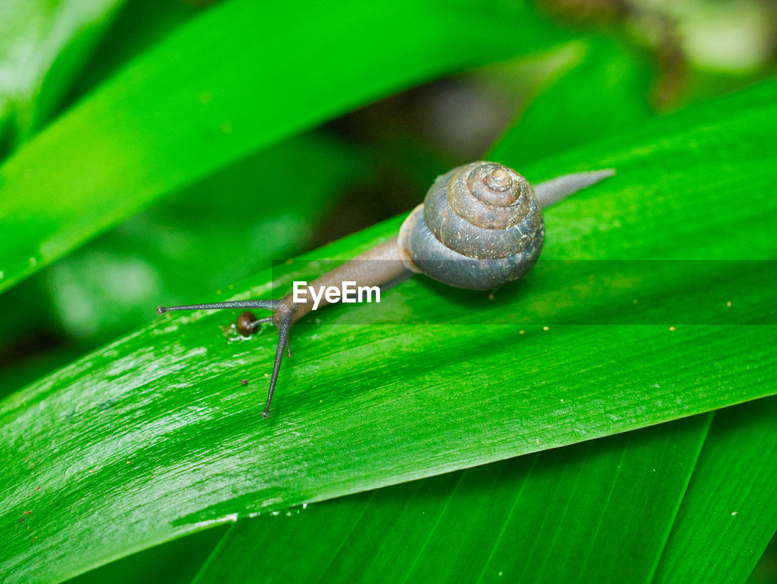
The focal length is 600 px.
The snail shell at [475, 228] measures 1.9 centimetres across.
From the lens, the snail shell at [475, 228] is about 7.8 centimetres away.
